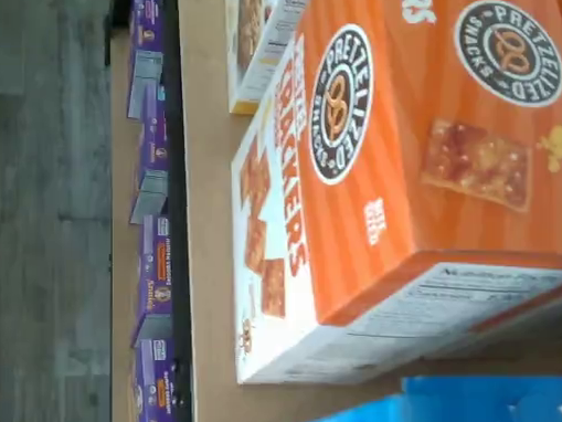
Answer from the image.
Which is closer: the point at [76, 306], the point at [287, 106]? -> the point at [287, 106]
